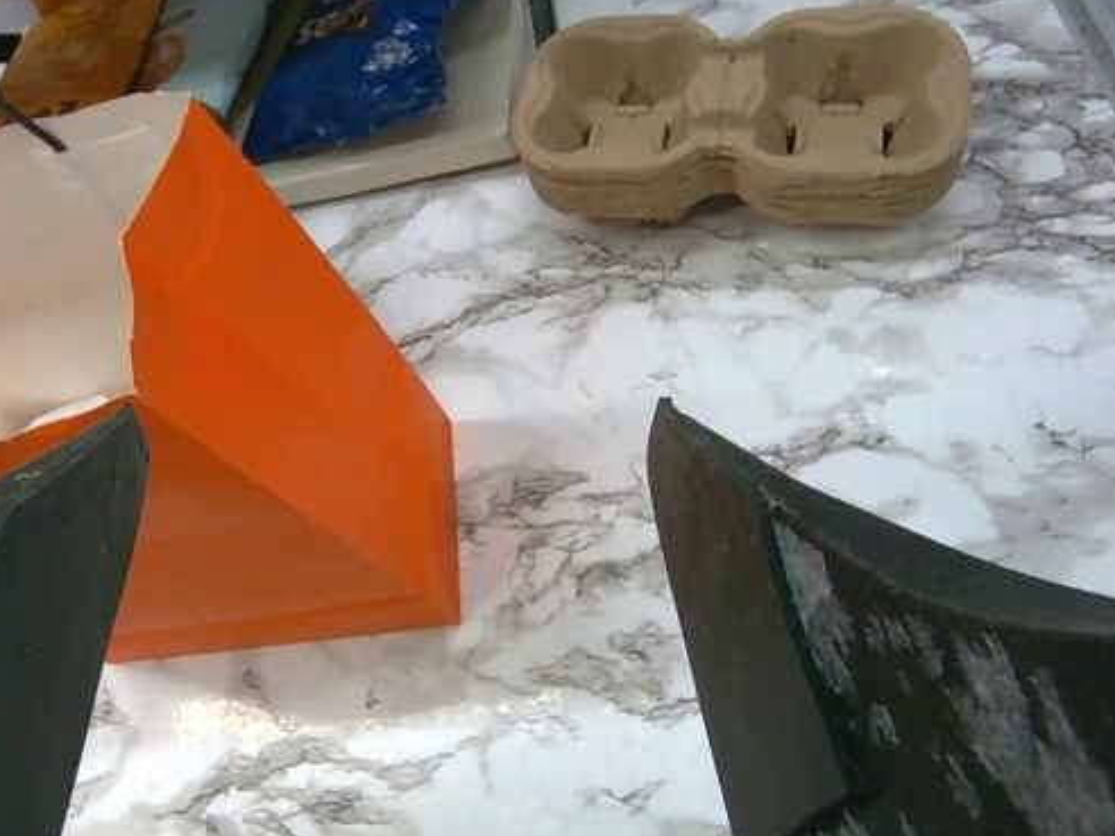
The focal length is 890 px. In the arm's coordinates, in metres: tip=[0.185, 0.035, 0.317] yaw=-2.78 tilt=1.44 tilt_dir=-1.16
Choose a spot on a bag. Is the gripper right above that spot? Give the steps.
Bag: at (130, 266)
Spot straight below the gripper: (648, 708)
Gap right in the image ≈ -0.095 m
Gap up in the image ≈ 0.085 m
Image right, in the arm's axes = (cos(yaw), sin(yaw)) = (cos(-2.78), sin(-2.78)) = (-0.935, -0.354)
Image up, in the arm's axes = (-sin(yaw), cos(yaw)) = (0.354, -0.935)
Move = gap right × image right + gap up × image up = -0.095 × (-0.935, -0.354) + 0.085 × (0.354, -0.935) = (0.119, -0.046) m
Target = tip + move = (0.185, 0.035) + (0.119, -0.046) = (0.304, -0.011) m
Length of the move = √(0.119² + (-0.046)²) = 0.128 m
Lined up (within 0.02 m)? 0.128 ≥ 0.02, so no
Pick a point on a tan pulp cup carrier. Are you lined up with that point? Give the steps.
Tan pulp cup carrier: at (828, 118)
Spot straight below the gripper: (648, 708)
Gap right in the image ≈ 0.138 m
Gap up in the image ≈ 0.273 m
Image right, in the arm's axes = (cos(yaw), sin(yaw)) = (cos(-2.78), sin(-2.78)) = (-0.935, -0.354)
Image up, in the arm's axes = (-sin(yaw), cos(yaw)) = (0.354, -0.935)
Move = gap right × image right + gap up × image up = 0.138 × (-0.935, -0.354) + 0.273 × (0.354, -0.935) = (-0.032, -0.304) m
Target = tip + move = (0.185, 0.035) + (-0.032, -0.304) = (0.153, -0.269) m
Length of the move = √((-0.032)² + (-0.304)²) = 0.306 m
Lined up (within 0.02 m)? 0.306 ≥ 0.02, so no
